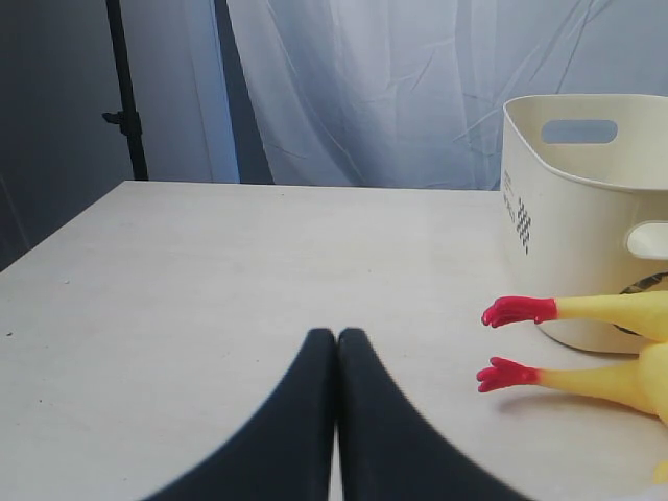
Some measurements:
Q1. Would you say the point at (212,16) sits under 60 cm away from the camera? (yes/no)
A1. No

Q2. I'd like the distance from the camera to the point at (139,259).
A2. 55.2 cm

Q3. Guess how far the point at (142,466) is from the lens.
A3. 32.6 cm

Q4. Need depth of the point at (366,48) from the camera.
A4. 78.3 cm

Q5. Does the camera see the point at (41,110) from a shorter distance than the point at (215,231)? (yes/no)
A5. No

